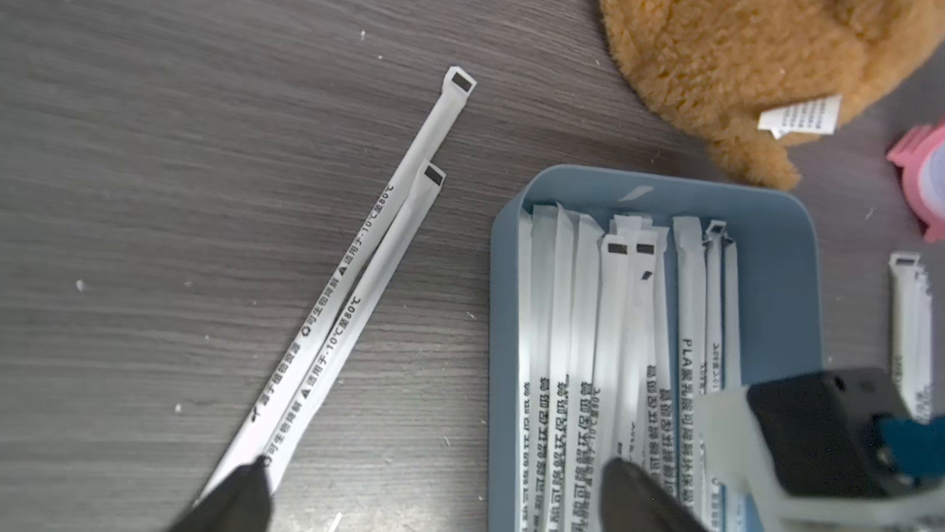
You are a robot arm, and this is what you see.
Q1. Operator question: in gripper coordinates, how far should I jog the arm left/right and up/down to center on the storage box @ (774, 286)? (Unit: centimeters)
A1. It's 20.0 centimeters to the right and 3.1 centimeters down in the gripper's frame.

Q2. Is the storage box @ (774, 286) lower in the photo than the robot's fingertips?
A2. No.

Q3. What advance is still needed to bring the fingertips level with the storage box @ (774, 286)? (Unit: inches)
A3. It's 5.5 inches.

